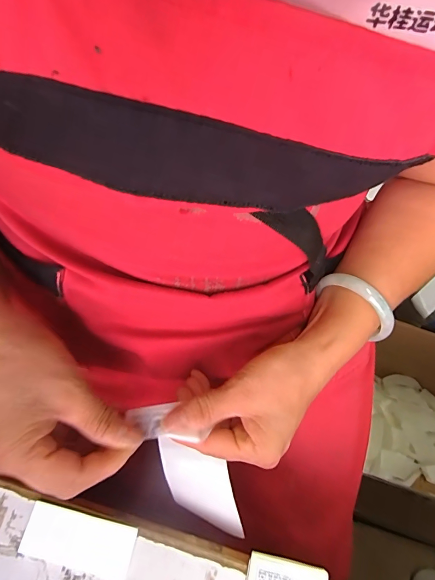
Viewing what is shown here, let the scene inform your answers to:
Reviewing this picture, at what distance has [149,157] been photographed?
165 mm

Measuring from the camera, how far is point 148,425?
0.249 metres

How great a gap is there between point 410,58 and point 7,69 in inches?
6.55

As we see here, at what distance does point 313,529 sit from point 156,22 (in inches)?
14.87

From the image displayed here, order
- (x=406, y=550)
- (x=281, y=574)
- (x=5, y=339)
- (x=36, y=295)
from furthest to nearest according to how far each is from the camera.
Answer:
(x=406, y=550)
(x=36, y=295)
(x=281, y=574)
(x=5, y=339)

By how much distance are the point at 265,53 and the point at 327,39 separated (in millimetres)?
25

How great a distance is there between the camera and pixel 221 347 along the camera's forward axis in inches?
11.66

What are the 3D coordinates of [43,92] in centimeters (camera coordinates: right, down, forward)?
(-7.3, -8.2, 14.3)

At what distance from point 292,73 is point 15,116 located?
12.3 cm

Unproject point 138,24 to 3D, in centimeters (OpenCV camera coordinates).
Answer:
(-3.0, -10.2, 13.1)

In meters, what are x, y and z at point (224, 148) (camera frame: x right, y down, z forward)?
(0.004, -0.071, 0.171)

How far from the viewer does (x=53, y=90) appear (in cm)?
14.3

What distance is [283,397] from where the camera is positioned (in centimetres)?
23.7

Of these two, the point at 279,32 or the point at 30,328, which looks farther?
the point at 30,328

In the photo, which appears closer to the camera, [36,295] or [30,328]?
[30,328]

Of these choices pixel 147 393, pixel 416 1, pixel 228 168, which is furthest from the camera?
pixel 147 393

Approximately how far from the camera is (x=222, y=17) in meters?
0.131

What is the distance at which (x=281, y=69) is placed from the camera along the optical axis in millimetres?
146

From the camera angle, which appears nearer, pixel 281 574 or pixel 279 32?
pixel 279 32

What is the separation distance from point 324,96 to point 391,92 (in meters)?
0.031

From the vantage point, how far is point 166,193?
179 millimetres

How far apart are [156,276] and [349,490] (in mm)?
277

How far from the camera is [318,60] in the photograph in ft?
0.469
